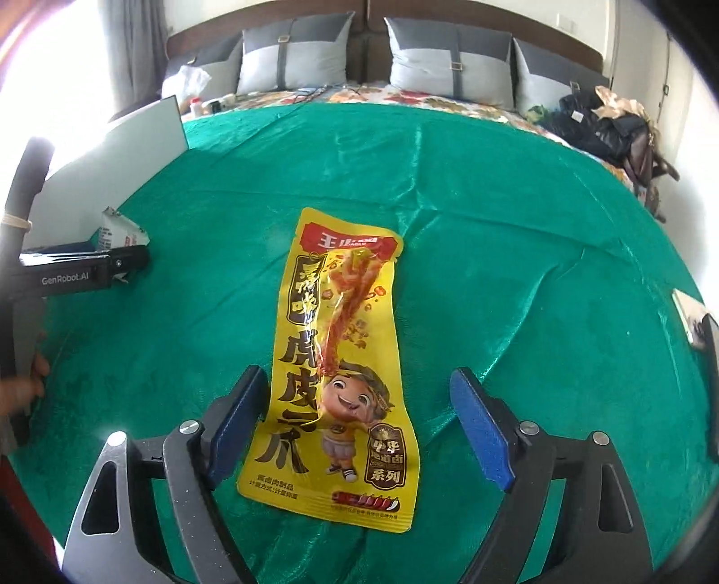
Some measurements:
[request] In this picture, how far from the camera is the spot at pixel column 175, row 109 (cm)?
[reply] 27.9
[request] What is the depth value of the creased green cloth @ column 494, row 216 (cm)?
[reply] 19.9
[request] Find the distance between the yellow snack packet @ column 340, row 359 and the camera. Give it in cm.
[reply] 11.3
